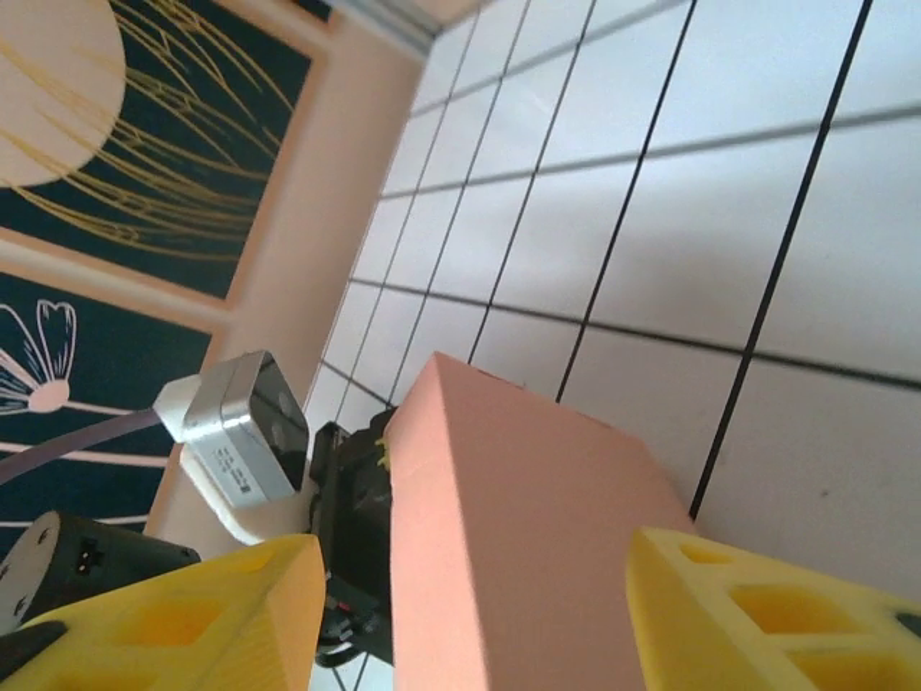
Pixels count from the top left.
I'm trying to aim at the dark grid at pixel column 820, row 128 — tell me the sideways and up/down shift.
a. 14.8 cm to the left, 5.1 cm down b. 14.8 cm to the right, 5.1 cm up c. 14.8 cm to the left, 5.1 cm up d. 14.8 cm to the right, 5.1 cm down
b.
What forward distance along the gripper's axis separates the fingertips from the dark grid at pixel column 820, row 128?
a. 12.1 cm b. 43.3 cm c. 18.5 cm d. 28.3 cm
c.
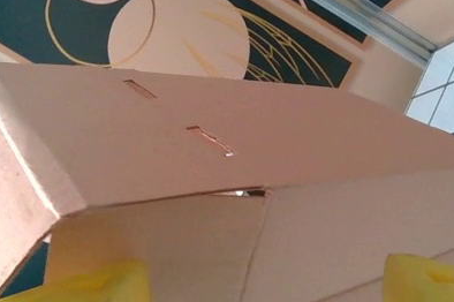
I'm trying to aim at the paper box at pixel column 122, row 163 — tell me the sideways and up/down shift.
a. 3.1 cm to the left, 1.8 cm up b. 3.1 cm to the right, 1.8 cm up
a.
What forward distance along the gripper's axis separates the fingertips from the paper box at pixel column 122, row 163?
1.6 cm
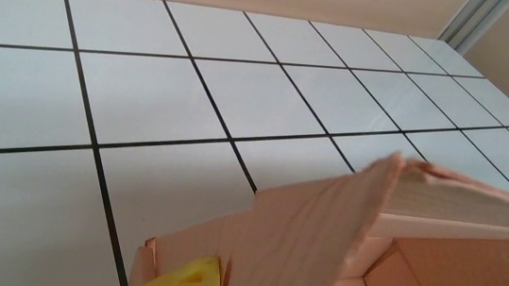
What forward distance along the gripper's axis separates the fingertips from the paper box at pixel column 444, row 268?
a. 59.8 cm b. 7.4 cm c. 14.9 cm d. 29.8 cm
b.
